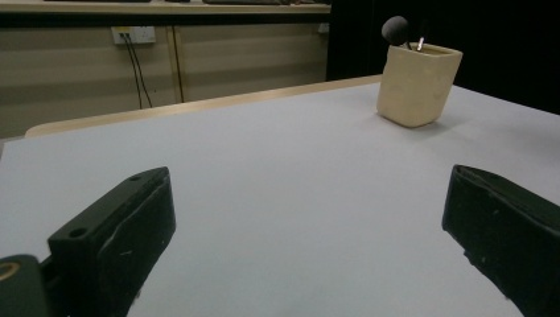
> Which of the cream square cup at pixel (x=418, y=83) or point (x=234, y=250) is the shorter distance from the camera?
Point (x=234, y=250)
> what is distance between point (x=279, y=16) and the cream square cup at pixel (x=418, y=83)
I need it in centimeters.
~95.9 cm
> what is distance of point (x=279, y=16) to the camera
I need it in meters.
~1.197 m
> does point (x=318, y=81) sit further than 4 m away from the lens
No
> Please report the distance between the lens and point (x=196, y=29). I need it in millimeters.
~1414 mm
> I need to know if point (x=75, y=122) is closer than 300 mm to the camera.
No
